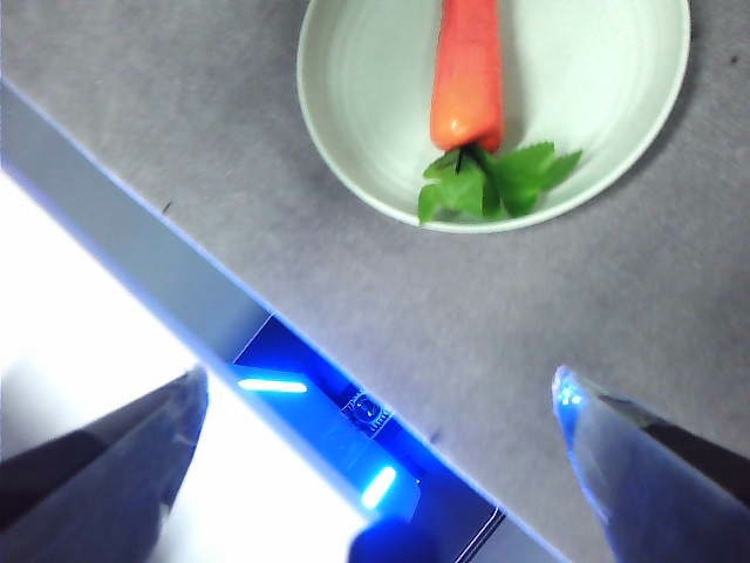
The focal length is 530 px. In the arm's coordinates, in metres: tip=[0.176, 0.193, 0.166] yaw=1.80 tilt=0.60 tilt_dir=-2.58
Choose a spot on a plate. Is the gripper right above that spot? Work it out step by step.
Plate: pixel (592, 67)
Where the gripper would land: (445, 382)
Error right in the image ≈ 0.080 m
Error up in the image ≈ 0.164 m
Image right, in the arm's axes = (cos(yaw), sin(yaw)) = (cos(1.80), sin(1.80)) = (-0.227, 0.974)
Image up, in the arm's axes = (-sin(yaw), cos(yaw)) = (-0.974, -0.227)
Move = error right · image right + error up · image up = 0.080 · (-0.227, 0.974) + 0.164 · (-0.974, -0.227) = (-0.178, 0.041) m
New position = tip + move = (0.176, 0.193) + (-0.178, 0.041) = (-0.002, 0.234) m
Distance to move = √((-0.178)² + 0.041²) = 0.183 m
Lined up (within 0.02 m)? 0.183 ≥ 0.02, so no
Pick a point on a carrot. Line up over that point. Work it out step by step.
Carrot: pixel (466, 88)
Where the gripper would land: (445, 382)
Error right in the image ≈ 0.017 m
Error up in the image ≈ 0.142 m
Image right, in the arm's axes = (cos(yaw), sin(yaw)) = (cos(1.80), sin(1.80)) = (-0.227, 0.974)
Image up, in the arm's axes = (-sin(yaw), cos(yaw)) = (-0.974, -0.227)
Move = error right · image right + error up · image up = 0.017 · (-0.227, 0.974) + 0.142 · (-0.974, -0.227) = (-0.142, -0.016) m
New position = tip + move = (0.176, 0.193) + (-0.142, -0.016) = (0.034, 0.177) m
Distance to move = √((-0.142)² + (-0.016)²) = 0.143 m
Already lined up (within 0.02 m)? 0.143 ≥ 0.02, so no
